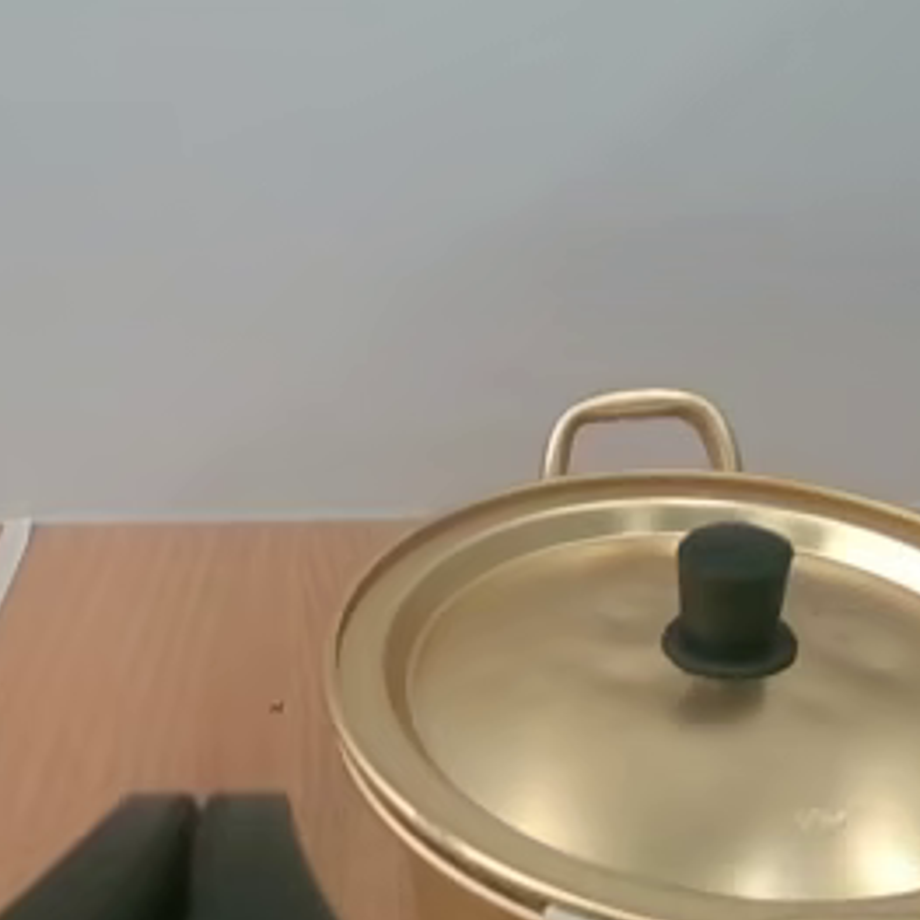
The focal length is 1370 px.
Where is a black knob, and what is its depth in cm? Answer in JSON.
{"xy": [729, 603], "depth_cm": 27.5}
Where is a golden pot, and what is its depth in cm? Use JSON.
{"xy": [753, 830], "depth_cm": 24.7}
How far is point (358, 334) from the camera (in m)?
0.47
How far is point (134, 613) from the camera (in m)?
0.46
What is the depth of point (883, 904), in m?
0.23
